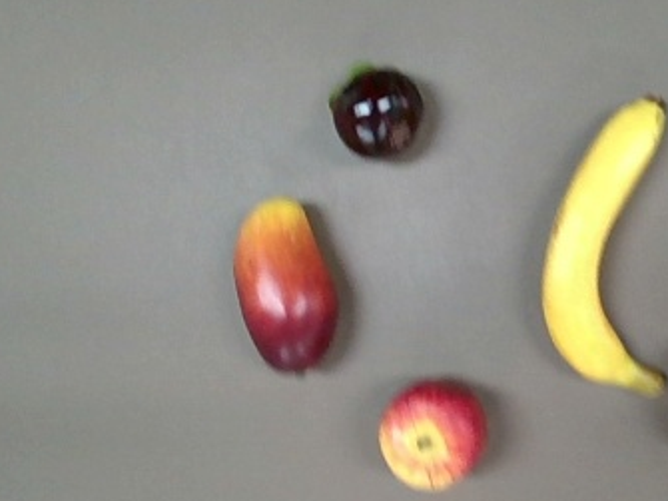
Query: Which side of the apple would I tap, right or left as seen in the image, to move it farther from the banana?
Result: right
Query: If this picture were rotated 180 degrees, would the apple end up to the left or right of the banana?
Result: right
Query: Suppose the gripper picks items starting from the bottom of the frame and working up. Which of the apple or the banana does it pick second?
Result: the banana
